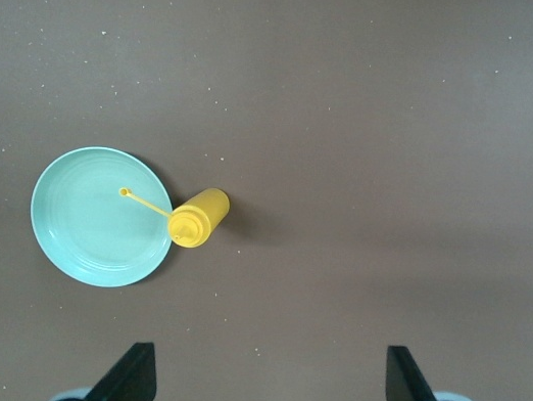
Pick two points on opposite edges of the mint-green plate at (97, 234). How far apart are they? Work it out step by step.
Real size ≈ 19.7 cm
Edges: (101, 147), (101, 285)
Size in the image = 285 - 147 = 138 px
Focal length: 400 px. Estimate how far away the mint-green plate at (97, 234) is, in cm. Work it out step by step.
Depth = focal length × real size / size in the image = 400 × 19.7 / 138 = 57.1 cm
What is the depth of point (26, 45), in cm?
52.7
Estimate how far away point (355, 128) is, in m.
0.548
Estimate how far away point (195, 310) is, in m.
0.598
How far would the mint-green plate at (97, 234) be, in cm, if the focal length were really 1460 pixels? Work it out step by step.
Depth = focal length × real size / size in the image = 1460 × 19.7 / 138 = 208.4 cm
